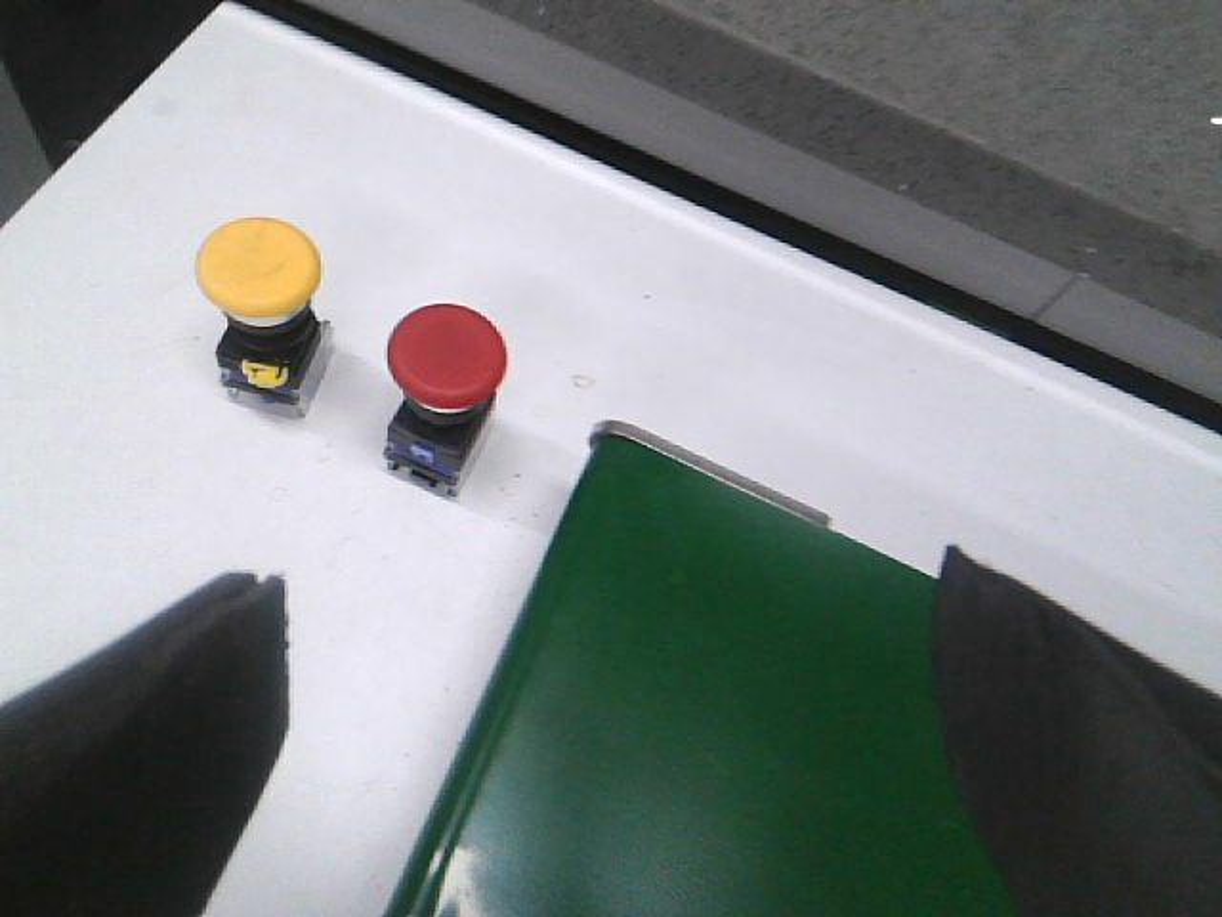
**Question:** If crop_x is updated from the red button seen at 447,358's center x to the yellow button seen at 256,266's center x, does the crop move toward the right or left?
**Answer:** Left.

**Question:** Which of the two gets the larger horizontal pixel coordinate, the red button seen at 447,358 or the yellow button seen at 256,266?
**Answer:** The red button.

